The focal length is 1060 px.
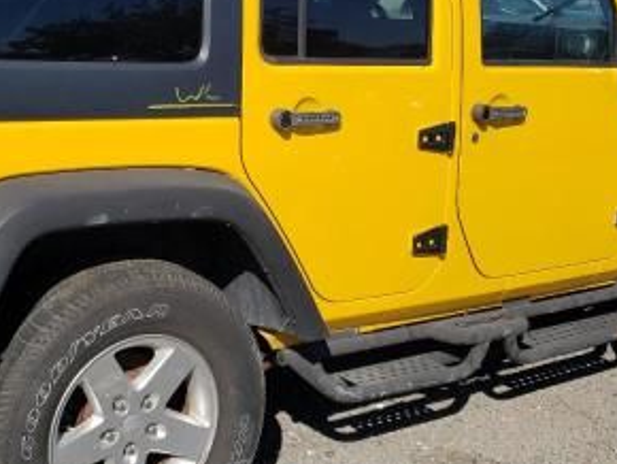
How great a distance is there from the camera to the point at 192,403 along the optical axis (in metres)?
3.12

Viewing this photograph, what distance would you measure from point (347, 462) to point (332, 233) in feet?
3.18

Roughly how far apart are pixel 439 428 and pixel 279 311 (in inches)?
46.7

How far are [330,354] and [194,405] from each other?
0.59 m

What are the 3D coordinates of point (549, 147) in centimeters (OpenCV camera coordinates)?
(87, -31, 394)

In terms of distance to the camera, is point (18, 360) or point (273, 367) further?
point (273, 367)

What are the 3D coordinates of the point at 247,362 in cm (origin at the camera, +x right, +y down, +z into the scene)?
(-18, 38, 315)

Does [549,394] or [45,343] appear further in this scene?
[549,394]

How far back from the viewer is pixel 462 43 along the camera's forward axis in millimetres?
3631

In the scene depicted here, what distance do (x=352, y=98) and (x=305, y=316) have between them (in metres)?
0.69

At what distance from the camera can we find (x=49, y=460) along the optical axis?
9.26ft

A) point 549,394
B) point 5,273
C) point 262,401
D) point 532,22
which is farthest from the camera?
point 549,394

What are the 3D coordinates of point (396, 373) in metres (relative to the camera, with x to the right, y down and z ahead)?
(0.29, 0.48, 3.64)

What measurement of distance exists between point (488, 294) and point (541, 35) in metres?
0.97

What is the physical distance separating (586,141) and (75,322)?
2185mm

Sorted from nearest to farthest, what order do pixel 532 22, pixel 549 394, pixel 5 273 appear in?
pixel 5 273
pixel 532 22
pixel 549 394

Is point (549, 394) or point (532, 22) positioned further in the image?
point (549, 394)

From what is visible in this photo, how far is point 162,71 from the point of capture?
2948 millimetres

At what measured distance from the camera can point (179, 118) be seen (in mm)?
2984

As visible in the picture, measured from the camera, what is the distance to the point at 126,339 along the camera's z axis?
288cm

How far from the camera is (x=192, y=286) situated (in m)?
3.00

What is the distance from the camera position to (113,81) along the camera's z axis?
2.85 metres

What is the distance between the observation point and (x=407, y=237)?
3.56 m
